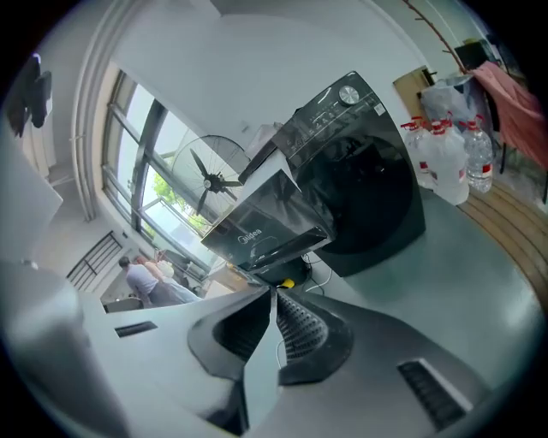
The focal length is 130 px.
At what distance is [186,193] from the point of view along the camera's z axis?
1.754 meters

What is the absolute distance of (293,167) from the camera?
1.366 ft

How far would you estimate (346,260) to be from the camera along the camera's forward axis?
0.606 m

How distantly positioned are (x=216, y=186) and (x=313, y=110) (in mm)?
948

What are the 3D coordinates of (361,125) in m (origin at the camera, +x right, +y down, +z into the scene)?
(0.277, -0.299, 0.305)

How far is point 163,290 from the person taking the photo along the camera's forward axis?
5.200 ft

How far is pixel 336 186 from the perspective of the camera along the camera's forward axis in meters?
0.419

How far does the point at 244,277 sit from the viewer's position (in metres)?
1.192

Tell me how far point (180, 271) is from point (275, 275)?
8.794ft

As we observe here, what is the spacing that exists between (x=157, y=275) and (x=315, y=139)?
2724 mm

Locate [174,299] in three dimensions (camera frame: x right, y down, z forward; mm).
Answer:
(-1672, 1344, 1645)

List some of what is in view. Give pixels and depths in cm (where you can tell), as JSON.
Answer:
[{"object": "dark panel marked Midea", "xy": [266, 227]}, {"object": "standing fan", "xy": [215, 180], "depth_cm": 102.2}, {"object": "dark washing machine", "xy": [368, 189]}]

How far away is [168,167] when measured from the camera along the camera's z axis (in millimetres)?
1634

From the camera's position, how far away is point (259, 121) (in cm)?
97.8

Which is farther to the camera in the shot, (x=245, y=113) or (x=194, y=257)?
(x=194, y=257)

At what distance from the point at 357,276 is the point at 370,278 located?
81mm

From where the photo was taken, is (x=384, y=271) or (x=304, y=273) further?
(x=304, y=273)

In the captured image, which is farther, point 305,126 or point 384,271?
point 384,271
